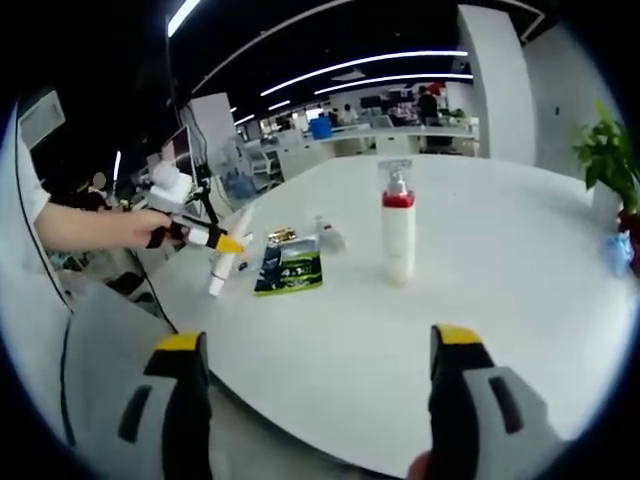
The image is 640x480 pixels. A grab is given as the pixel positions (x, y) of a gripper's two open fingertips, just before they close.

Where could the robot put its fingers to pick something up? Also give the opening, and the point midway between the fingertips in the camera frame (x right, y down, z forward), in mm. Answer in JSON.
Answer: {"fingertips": [[320, 246], [341, 232]], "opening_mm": 56, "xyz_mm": [26, 1, 409]}

